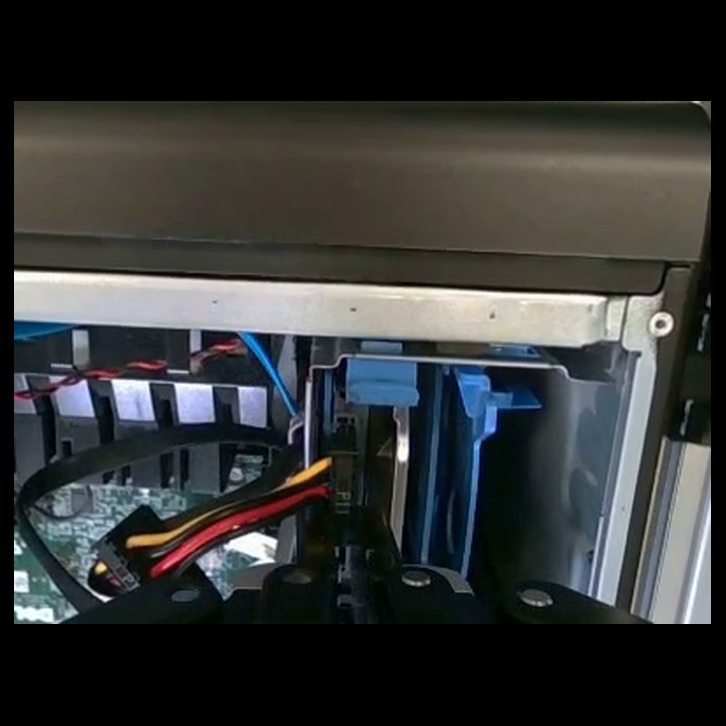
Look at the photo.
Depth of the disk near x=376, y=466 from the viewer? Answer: ~17 centimeters
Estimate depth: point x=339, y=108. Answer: ~13 centimeters
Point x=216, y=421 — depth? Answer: ~23 centimeters
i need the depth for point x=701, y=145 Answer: ~14 centimeters
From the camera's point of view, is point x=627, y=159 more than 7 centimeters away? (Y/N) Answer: Y
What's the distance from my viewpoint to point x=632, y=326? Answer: ~14 centimeters
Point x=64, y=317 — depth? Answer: ~14 centimeters
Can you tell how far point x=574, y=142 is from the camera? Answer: ~14 centimeters
